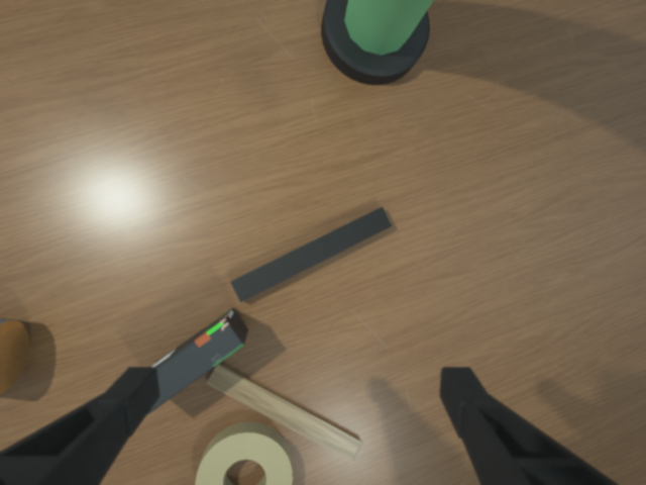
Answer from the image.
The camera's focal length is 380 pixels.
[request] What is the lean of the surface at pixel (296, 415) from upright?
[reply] 90 degrees
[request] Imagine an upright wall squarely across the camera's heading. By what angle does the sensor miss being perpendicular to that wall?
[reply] 8 degrees
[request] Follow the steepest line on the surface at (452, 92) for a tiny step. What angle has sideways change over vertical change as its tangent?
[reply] 90 degrees
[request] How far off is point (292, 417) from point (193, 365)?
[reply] 101 millimeters
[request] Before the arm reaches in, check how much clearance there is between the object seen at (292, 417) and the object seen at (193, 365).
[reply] 7 millimeters
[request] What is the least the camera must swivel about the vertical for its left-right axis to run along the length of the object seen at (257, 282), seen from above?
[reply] 26 degrees
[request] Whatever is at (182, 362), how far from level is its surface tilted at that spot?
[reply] 0 degrees
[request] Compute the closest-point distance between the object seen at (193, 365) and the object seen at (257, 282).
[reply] 9 millimeters
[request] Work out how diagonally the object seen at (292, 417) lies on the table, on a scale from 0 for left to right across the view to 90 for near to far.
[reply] 31 degrees
